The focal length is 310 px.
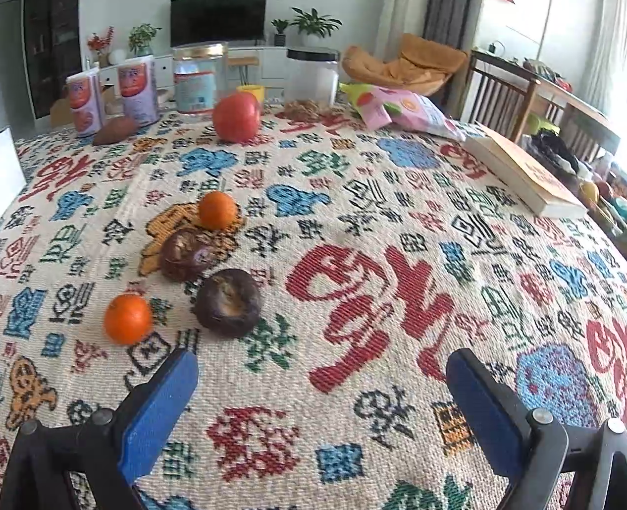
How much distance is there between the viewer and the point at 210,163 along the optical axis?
33.0 centimetres

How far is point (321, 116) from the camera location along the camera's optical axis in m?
0.457

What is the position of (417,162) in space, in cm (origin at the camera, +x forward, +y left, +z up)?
(38.0, -13.9, 12.4)

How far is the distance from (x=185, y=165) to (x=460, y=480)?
1.248ft

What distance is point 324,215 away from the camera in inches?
10.69

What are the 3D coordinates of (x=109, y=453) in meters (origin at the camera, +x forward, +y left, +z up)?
(0.049, 0.050, -0.047)

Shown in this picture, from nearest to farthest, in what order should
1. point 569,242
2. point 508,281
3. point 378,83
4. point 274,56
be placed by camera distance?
point 508,281
point 569,242
point 378,83
point 274,56

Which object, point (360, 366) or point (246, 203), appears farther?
point (246, 203)

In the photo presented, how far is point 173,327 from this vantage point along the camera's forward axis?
17.6 centimetres

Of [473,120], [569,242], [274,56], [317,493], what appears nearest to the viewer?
[317,493]

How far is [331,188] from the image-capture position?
305mm

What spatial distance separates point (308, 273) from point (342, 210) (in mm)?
88

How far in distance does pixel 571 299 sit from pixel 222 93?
1.779ft

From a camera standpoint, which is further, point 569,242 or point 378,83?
point 378,83

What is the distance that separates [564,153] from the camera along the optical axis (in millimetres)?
600

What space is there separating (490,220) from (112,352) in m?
0.368

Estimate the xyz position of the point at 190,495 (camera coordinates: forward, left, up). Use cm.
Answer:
(10.6, 6.1, -11.7)

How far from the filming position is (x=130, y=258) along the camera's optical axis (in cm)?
21.3

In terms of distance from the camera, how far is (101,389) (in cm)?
13.7

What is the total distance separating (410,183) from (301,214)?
145 millimetres

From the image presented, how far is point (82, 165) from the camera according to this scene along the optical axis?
1.075ft

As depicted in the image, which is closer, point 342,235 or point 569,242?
point 342,235

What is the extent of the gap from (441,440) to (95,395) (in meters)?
0.204
